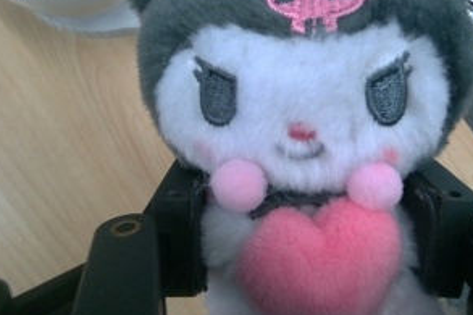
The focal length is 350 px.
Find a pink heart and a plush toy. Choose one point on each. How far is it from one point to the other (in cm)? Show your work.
Pink heart: pixel (318, 265), depth ≈ 6.8 cm
Plush toy: pixel (307, 50), depth ≈ 6.9 cm
Offset across the image ≈ 4.2 cm
Depth offset = 6.9 - 6.8 = 0.1 cm
Total distance = √(offset across the image² + depth offset²) = √(4.2² + 0.1²) = 4.2 cm
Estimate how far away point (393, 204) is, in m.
0.075
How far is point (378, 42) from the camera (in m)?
0.069
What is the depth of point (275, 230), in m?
0.073
